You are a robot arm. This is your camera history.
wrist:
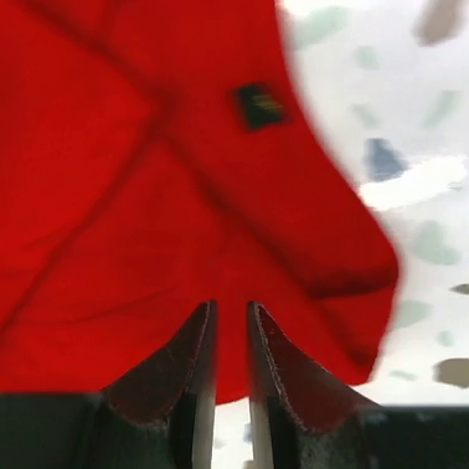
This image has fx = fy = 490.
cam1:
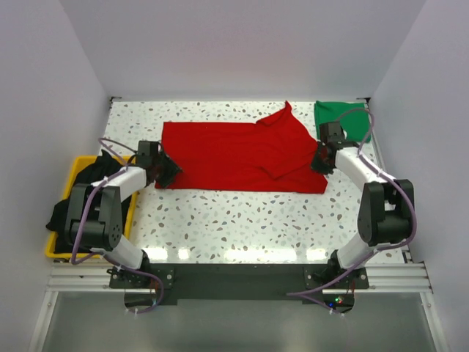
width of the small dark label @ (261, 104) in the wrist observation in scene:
13 mm
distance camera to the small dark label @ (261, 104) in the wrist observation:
171 mm
